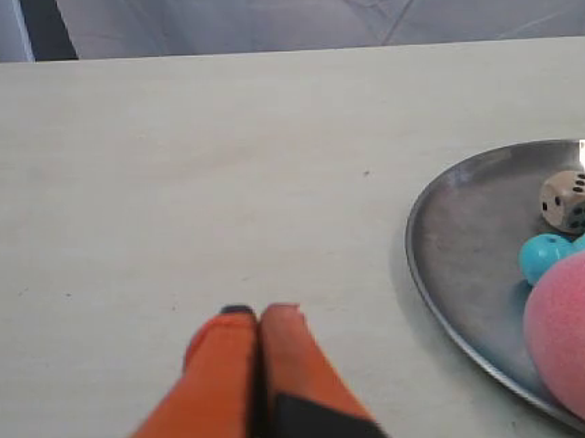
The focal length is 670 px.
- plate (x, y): (x=460, y=246)
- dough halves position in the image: Dough halves not visible
